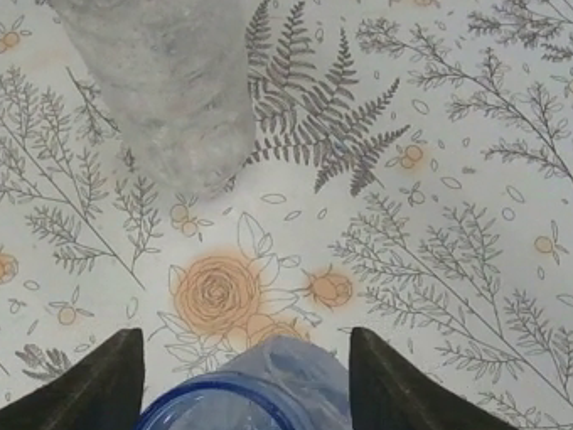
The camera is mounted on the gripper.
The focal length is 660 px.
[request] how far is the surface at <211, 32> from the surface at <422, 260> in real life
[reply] Somewhere around 164 mm.
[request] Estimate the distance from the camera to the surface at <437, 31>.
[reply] I'd estimate 372 mm.
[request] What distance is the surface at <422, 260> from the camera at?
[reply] It's roughly 329 mm from the lens.
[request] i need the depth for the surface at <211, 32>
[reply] About 221 mm from the camera.
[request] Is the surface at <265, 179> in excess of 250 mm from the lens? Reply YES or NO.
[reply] YES
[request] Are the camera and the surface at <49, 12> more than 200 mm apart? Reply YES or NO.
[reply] YES
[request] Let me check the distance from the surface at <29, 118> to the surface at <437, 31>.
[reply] Roughly 229 mm in a straight line.
